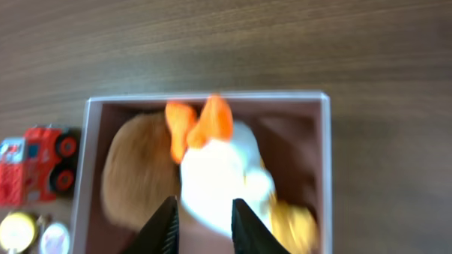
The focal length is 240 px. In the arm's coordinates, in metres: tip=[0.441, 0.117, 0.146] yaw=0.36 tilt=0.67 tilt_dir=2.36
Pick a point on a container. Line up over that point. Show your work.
Container: pixel (285, 116)
Where the gripper would land: (249, 184)
Error right in the image ≈ 0.027 m
Error up in the image ≈ 0.060 m
Image right, in the arm's axes = (cos(yaw), sin(yaw)) = (cos(0.36), sin(0.36)) = (0.936, 0.352)
Image up, in the arm's axes = (-sin(yaw), cos(yaw)) = (-0.352, 0.936)
Move = error right × image right + error up × image up = 0.027 × (0.936, 0.352) + 0.060 × (-0.352, 0.936) = (0.004, 0.066) m
New position = tip + move = (0.441, 0.117) + (0.004, 0.066) = (0.445, 0.183) m
Length of the move = √(0.004² + 0.066²) = 0.066 m
Lined up to begin with (within 0.02 m)? 0.066 ≥ 0.02, so no
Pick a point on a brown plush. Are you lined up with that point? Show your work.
Brown plush: pixel (141, 181)
Where the gripper would land: (249, 184)
Error right in the image ≈ -0.083 m
Error up in the image ≈ 0.000 m
Image right, in the arm's axes = (cos(yaw), sin(yaw)) = (cos(0.36), sin(0.36)) = (0.936, 0.352)
Image up, in the arm's axes = (-sin(yaw), cos(yaw)) = (-0.352, 0.936)
Move = error right × image right + error up × image up = -0.083 × (0.936, 0.352) + 0.000 × (-0.352, 0.936) = (-0.078, -0.029) m
New position = tip + move = (0.441, 0.117) + (-0.078, -0.029) = (0.363, 0.088) m
Length of the move = √((-0.078)² + (-0.029)²) = 0.083 m
Lined up (within 0.02 m)? 0.083 ≥ 0.02, so no
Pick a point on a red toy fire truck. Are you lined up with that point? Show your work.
Red toy fire truck: pixel (34, 156)
Where the gripper would land: (249, 184)
Error right in the image ≈ -0.251 m
Error up in the image ≈ 0.020 m
Image right, in the arm's axes = (cos(yaw), sin(yaw)) = (cos(0.36), sin(0.36)) = (0.936, 0.352)
Image up, in the arm's axes = (-sin(yaw), cos(yaw)) = (-0.352, 0.936)
Move = error right × image right + error up × image up = -0.251 × (0.936, 0.352) + 0.020 × (-0.352, 0.936) = (-0.242, -0.070) m
New position = tip + move = (0.441, 0.117) + (-0.242, -0.070) = (0.199, 0.047) m
Length of the move = √((-0.242)² + (-0.070)²) = 0.252 m
Lined up (within 0.02 m)? 0.252 ≥ 0.02, so no
